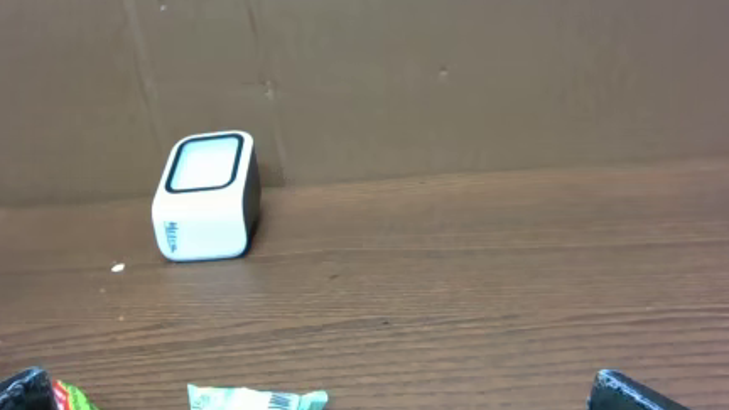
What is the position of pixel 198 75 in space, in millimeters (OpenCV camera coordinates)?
(-190, -148, 608)

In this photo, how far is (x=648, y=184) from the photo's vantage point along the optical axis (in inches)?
22.03

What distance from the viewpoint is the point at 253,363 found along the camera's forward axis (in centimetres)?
38.2

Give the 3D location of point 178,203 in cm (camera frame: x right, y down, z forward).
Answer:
(-17.5, -0.2, 50.0)

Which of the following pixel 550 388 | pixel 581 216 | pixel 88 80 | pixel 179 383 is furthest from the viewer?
pixel 88 80

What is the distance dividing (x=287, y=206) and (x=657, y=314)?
1.195 ft

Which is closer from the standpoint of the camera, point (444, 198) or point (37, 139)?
point (444, 198)

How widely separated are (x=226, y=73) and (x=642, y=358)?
47.8cm

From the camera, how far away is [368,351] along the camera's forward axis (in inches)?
15.07

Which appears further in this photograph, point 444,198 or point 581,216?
point 444,198

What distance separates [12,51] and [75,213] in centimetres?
20.7

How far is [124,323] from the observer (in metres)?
0.440

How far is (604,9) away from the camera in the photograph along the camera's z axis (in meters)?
0.546

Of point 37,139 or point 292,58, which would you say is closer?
point 292,58

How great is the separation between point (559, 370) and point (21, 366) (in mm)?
390

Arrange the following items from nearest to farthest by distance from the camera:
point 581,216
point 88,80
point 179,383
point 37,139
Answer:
point 179,383 < point 581,216 < point 88,80 < point 37,139

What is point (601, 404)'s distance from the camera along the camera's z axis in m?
0.093

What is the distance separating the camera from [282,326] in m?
0.417

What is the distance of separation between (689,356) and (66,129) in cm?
67.1

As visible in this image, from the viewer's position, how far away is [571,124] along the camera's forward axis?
23.52 inches

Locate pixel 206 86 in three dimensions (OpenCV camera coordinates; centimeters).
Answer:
(-18.2, -13.6, 61.3)

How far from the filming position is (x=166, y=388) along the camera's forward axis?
0.367 m

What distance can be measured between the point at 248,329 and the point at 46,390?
1.099 ft
